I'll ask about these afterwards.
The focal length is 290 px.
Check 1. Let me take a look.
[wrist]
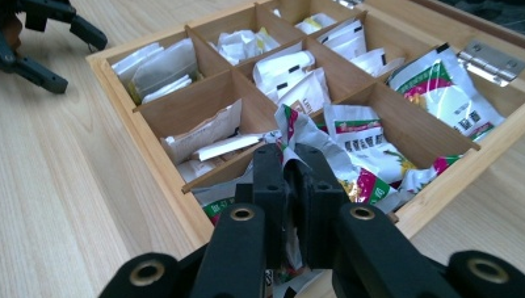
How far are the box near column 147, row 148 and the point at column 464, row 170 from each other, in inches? 6.6 inches
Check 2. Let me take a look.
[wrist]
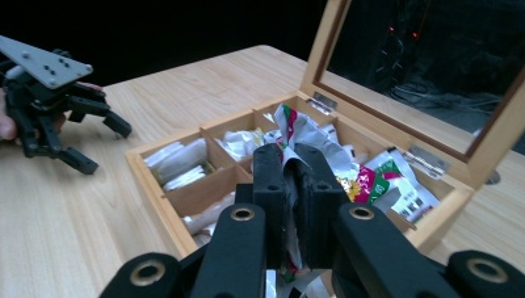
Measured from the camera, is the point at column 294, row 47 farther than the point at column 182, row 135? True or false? true
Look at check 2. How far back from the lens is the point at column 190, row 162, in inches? 11.6 inches
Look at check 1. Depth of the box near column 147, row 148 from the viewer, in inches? 6.2 inches
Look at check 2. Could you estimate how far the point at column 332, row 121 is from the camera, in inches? 12.9 inches
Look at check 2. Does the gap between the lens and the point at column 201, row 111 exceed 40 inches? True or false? false
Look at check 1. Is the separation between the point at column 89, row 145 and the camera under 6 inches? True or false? false
